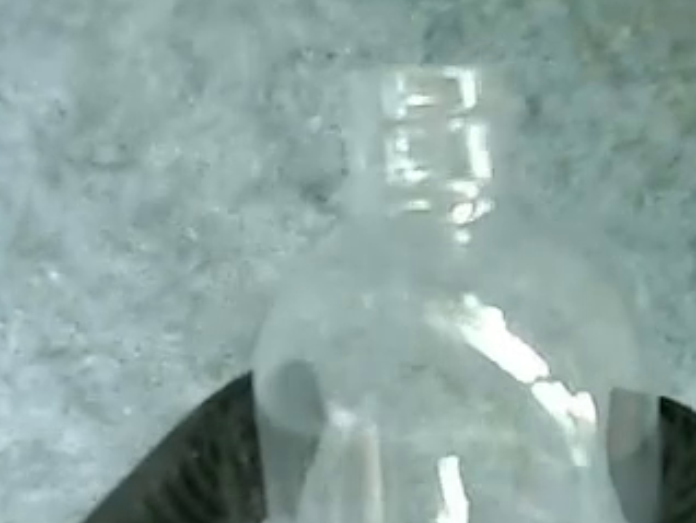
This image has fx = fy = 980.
In this image, the depth of the spot at pixel 123,160 is roughly 0.162 m.
In this photo, of the spot at pixel 244,447 and the spot at pixel 572,64, the more distant one is the spot at pixel 572,64.
The vector from the spot at pixel 244,447 to the spot at pixel 425,171 has a length of 0.061 m.
In this image, the depth of the spot at pixel 254,51 is roughly 0.164 m.
